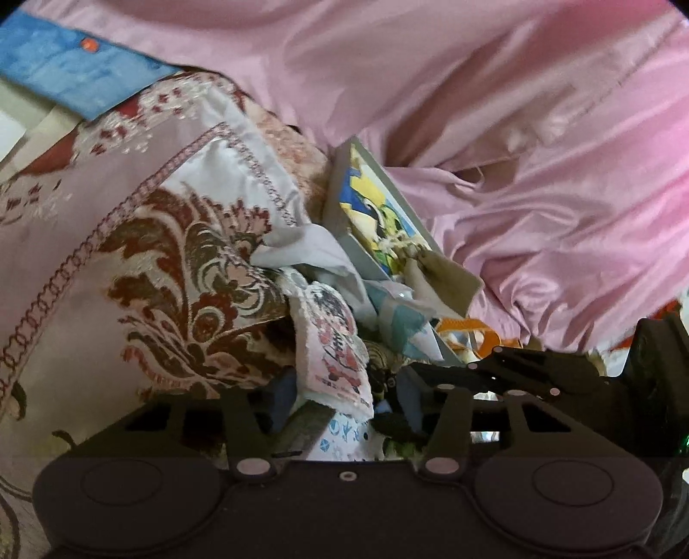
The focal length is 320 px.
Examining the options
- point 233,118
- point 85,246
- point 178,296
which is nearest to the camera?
point 85,246

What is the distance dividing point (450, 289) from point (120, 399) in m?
0.341

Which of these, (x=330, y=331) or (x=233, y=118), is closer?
(x=330, y=331)

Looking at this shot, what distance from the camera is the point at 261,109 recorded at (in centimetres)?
28.6

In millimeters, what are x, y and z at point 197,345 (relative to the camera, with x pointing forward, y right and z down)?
(141, -72, 24)

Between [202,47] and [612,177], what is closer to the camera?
[202,47]

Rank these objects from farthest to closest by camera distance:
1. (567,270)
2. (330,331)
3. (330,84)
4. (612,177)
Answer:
(567,270)
(612,177)
(330,84)
(330,331)

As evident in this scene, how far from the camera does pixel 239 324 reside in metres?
0.165

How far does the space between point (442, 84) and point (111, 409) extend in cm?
63.8

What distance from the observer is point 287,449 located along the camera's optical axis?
0.464 ft

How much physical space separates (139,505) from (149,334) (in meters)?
0.090

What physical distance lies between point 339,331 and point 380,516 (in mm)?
147

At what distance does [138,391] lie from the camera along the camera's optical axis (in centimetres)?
9.9

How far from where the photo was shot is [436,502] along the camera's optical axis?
48 mm

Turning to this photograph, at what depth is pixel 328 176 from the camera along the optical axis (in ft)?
1.219

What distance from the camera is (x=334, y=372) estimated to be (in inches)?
6.22

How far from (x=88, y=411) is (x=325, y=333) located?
12.6 centimetres

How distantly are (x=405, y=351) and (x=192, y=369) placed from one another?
18.5cm

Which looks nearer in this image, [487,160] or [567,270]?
[487,160]

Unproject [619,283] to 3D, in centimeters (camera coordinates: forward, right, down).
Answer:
(67.9, 78.0, -3.8)

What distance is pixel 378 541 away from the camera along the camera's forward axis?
4.0cm

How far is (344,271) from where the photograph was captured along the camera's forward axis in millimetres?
220

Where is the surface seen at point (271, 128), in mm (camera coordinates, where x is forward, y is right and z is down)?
(300, -82, -179)
